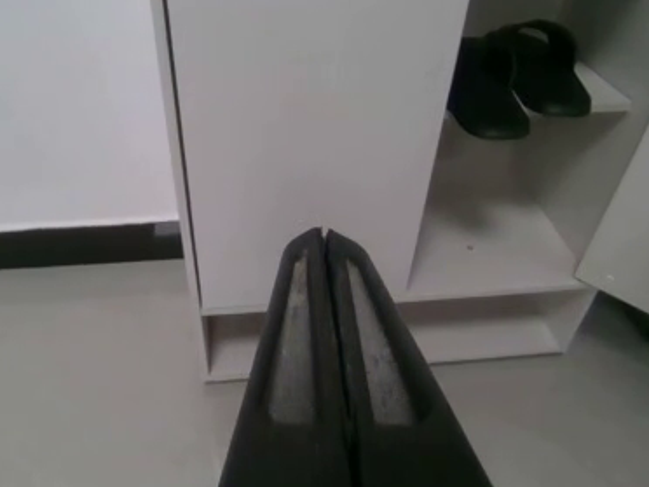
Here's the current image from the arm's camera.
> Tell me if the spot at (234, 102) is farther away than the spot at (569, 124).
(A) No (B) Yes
(A) No
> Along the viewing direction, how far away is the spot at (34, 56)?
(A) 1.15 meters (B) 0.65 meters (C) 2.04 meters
(B) 0.65 meters
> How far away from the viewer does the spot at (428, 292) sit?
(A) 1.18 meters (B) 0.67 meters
(B) 0.67 meters
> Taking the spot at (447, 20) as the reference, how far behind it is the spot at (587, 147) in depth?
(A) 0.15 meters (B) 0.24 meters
(B) 0.24 meters
